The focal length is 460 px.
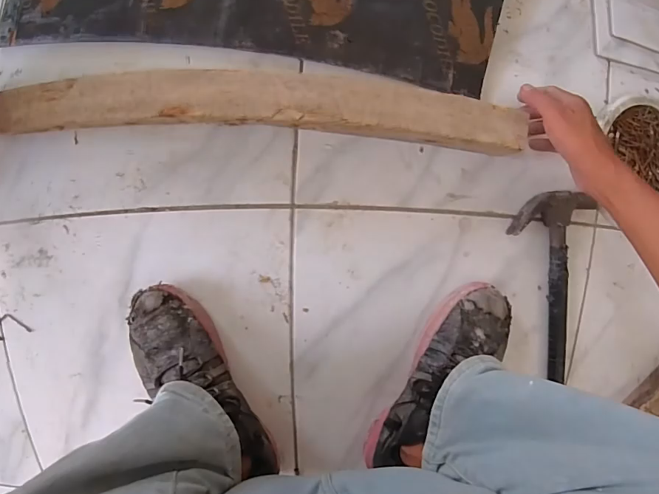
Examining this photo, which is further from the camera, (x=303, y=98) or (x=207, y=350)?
(x=207, y=350)

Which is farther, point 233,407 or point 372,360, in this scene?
point 372,360

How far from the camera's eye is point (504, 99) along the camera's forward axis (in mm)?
509

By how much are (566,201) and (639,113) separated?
0.192 m

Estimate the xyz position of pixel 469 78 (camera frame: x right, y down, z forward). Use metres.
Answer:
(0.152, -0.199, 0.484)

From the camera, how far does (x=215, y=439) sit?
367 millimetres

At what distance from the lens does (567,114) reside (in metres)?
0.385

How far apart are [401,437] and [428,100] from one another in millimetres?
360

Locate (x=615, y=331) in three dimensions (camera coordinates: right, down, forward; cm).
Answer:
(43.4, 11.7, 58.9)

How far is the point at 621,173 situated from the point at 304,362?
0.408 metres

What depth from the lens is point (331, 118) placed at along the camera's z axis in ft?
1.378

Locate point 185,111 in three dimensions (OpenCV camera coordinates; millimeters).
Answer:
(-137, -130, 404)

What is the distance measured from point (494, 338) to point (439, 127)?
0.847 ft

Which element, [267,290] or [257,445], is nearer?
[257,445]

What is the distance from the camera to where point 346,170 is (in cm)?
49.8

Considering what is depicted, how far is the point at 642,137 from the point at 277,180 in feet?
1.606

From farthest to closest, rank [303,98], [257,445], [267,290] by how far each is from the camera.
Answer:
[267,290], [257,445], [303,98]

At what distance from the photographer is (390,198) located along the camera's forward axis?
50.9 cm

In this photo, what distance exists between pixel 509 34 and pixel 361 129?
0.798 feet

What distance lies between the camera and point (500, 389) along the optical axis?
1.143 feet

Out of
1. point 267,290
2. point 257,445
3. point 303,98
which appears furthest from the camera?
point 267,290

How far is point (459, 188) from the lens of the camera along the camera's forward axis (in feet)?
1.704

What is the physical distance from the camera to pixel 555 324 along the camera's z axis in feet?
1.805
